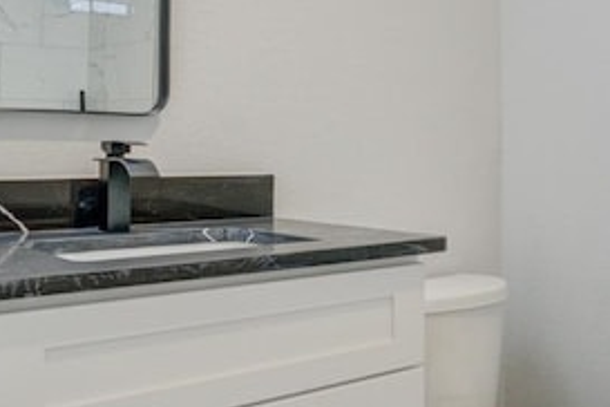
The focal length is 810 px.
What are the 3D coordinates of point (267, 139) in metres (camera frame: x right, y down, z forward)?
(-0.09, -0.15, 1.95)

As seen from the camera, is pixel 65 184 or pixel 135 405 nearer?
pixel 135 405

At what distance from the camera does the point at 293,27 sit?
199 cm

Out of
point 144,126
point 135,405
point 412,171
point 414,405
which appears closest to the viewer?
point 135,405

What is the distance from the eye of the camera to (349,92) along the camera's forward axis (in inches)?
82.7

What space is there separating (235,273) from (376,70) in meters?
1.06

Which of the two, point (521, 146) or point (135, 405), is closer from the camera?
point (135, 405)

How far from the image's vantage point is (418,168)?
225 cm

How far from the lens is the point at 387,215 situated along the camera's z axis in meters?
2.19

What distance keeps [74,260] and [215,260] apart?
21cm

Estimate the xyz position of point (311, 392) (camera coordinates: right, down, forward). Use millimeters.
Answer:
(13, 313, 1357)

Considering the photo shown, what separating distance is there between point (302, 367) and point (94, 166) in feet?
2.24

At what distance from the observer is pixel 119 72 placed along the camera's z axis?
1.74 metres

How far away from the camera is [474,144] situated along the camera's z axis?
239 centimetres

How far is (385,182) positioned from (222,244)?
686 mm

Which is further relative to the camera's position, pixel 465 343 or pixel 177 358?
pixel 465 343

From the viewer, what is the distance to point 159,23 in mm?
1766

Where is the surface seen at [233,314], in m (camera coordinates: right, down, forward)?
(-0.11, 0.17, 1.26)

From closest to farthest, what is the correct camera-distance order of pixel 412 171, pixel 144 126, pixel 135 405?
pixel 135 405
pixel 144 126
pixel 412 171

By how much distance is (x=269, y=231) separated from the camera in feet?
5.50

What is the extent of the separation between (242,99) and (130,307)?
0.85 m

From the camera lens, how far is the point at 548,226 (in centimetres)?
234

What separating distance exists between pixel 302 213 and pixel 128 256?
66cm
